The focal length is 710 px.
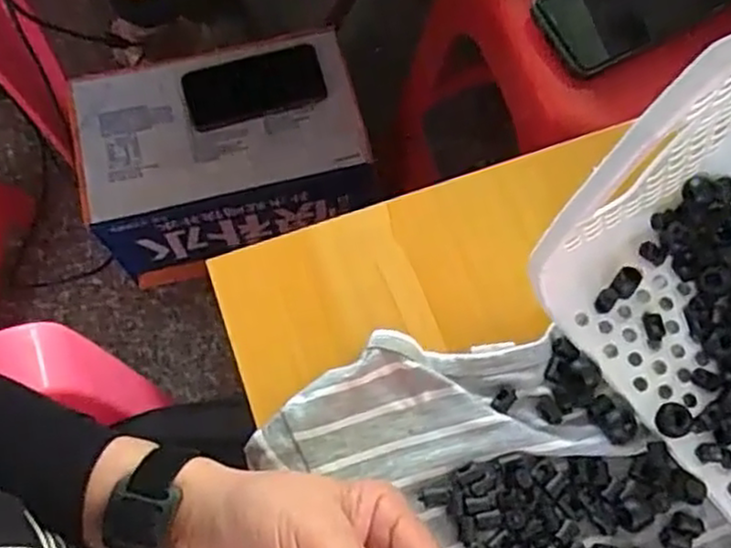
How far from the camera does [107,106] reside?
2.808ft

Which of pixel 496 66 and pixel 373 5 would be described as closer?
pixel 496 66

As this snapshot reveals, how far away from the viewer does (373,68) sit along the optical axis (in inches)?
40.54

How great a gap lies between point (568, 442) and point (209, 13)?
0.914 m

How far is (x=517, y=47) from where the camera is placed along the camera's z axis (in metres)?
0.685

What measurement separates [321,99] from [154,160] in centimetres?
21.0

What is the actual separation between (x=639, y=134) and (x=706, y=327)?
15.4cm

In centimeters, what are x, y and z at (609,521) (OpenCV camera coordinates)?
(12.3, 12.5, 35.9)

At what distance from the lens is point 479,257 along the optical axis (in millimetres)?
488

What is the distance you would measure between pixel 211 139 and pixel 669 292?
59.9 cm

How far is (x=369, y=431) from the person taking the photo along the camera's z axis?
1.239ft

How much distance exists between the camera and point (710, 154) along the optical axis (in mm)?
382

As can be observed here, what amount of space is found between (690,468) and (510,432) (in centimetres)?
9.2

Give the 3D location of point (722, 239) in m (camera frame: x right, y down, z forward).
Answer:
(0.199, -0.019, 0.397)

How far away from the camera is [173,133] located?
859 mm

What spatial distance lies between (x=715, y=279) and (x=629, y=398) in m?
0.081

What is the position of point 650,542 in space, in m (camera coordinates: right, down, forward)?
(0.143, 0.135, 0.359)

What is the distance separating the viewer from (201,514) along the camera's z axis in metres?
0.326

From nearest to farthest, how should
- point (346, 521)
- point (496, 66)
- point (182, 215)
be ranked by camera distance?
1. point (346, 521)
2. point (496, 66)
3. point (182, 215)

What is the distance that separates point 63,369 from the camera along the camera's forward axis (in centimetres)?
45.5

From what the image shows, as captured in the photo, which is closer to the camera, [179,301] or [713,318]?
[713,318]

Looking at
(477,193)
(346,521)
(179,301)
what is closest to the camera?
(346,521)

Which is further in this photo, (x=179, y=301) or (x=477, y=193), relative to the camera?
(x=179, y=301)
